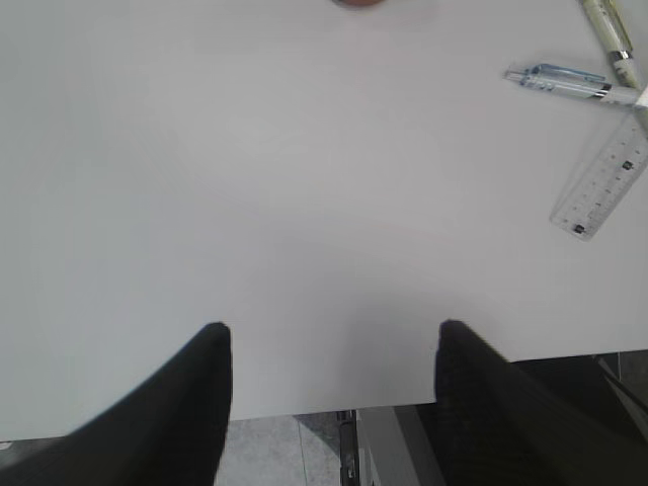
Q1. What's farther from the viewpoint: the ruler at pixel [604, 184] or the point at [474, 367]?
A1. The ruler at pixel [604, 184]

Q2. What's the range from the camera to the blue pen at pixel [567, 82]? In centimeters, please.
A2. 32 cm

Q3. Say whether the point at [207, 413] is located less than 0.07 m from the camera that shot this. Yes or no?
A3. No

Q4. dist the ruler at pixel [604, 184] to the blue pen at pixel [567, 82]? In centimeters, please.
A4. 7 cm

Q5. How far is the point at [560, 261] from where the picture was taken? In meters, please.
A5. 0.34 m

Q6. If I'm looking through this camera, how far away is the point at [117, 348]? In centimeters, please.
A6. 35 cm

